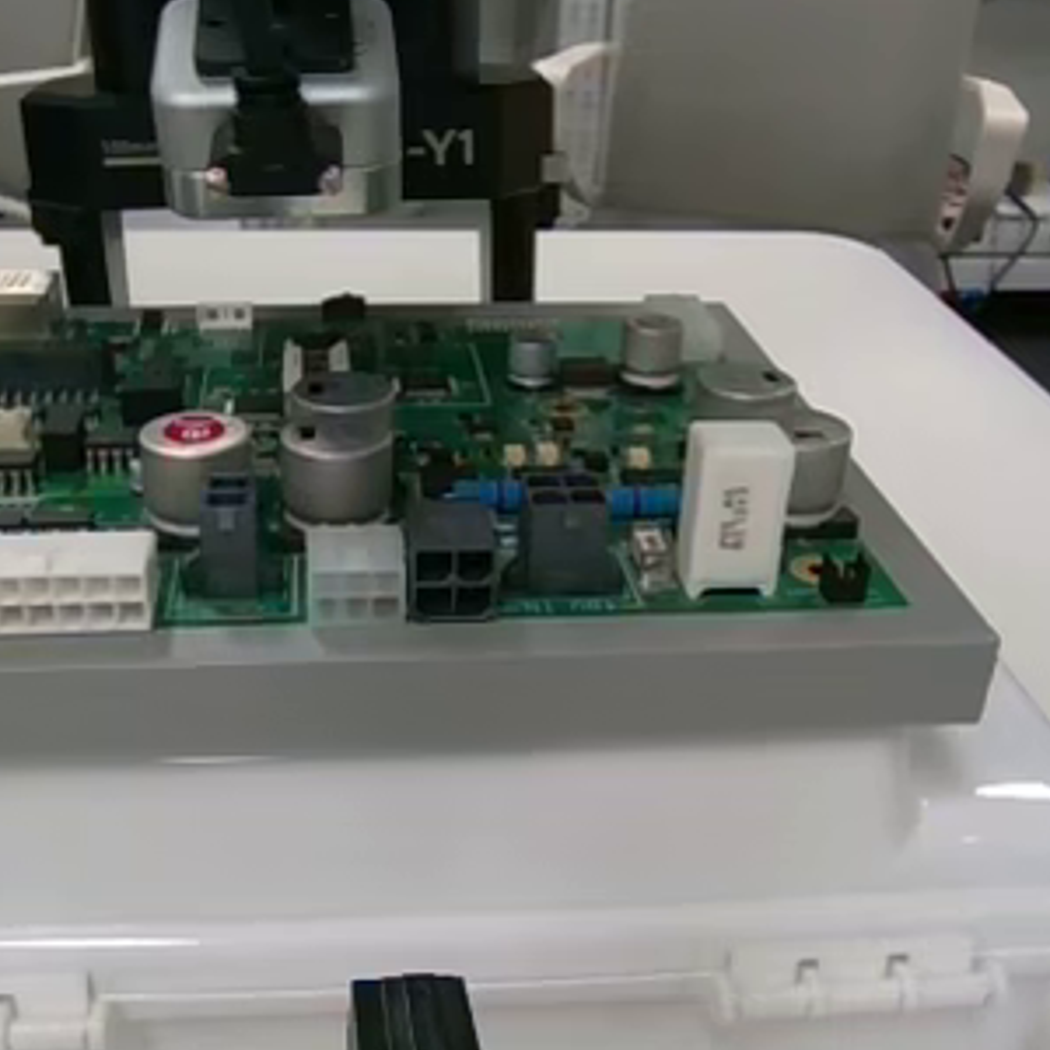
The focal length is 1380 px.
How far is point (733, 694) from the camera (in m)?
0.197
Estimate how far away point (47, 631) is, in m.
0.195
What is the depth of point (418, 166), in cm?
28.1
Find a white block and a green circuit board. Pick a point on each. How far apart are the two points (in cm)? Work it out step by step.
White block: pixel (733, 505), depth ≈ 19.9 cm
Green circuit board: pixel (460, 414), depth ≈ 26.6 cm
Difference in the image plane ≈ 4.7 cm
Depth difference = 26.6 - 19.9 = 6.7 cm
Total distance = √(difference in the image plane² + depth difference²) = √(4.7² + 6.7²) = 8.2 cm
